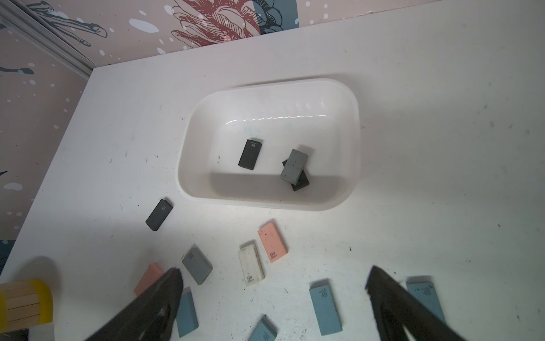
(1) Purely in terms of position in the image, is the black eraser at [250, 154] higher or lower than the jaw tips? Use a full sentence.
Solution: In the image, the black eraser at [250, 154] appears higher than the jaw tips.
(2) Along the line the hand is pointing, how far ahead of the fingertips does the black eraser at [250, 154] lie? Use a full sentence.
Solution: The approach depth from the fingertips to the black eraser at [250, 154] is about 0.224 m.
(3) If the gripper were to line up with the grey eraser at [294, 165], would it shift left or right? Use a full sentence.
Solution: To bring the tool in line with the grey eraser at [294, 165], nudge it right.
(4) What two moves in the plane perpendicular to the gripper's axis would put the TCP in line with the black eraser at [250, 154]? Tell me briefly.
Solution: Shift 0.040 m left and 0.031 m down.
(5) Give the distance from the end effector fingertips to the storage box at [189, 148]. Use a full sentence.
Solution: From the fingertips, the distance to the storage box at [189, 148] comes to 0.251 m.
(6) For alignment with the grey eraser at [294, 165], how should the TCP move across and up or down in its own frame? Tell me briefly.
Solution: Move 0.027 m right and 0.030 m down.
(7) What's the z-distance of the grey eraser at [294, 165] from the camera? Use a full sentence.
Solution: By my estimate, the grey eraser at [294, 165] is 0.274 m from the camera.
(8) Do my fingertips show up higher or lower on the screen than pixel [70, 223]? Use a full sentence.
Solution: The fingertips are lower in the picture.
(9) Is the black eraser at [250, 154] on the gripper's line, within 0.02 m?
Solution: Nope.
